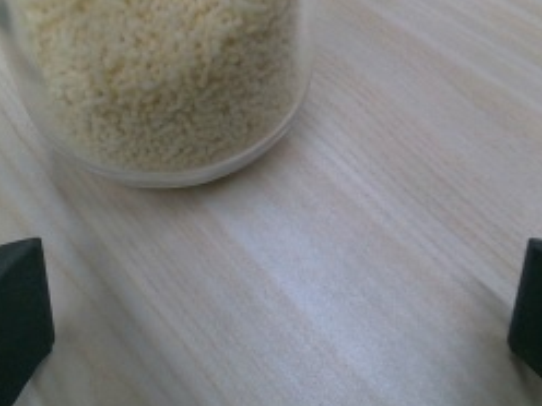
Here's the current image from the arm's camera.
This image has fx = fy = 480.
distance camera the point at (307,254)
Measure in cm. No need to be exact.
14 cm

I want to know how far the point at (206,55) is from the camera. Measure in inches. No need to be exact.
4 in

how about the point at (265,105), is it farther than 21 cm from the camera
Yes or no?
no

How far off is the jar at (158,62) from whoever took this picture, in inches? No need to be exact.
4 in

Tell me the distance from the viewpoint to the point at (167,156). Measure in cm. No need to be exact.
13 cm

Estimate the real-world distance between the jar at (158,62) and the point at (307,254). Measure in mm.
68 mm

